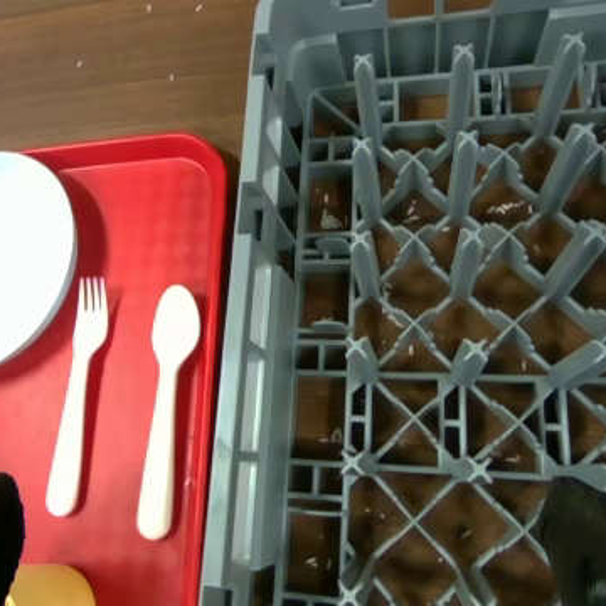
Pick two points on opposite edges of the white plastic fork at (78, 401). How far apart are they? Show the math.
True size ≈ 16.0 cm
Opposite edges: (60, 516), (98, 278)
Size in pixels = √((98 - 60)² + (516 - 278)²) = 241 px
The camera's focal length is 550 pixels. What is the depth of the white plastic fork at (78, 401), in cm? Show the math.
Distance = focal length × true size / size in pixels = 550 × 16.0 / 241 = 36.5 cm
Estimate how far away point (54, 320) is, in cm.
39.6
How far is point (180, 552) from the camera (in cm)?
32.6
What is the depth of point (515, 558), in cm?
28.3
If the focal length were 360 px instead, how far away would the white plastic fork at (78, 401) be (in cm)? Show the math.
Distance = focal length × true size / size in pixels = 360 × 16.0 / 241 = 23.9 cm
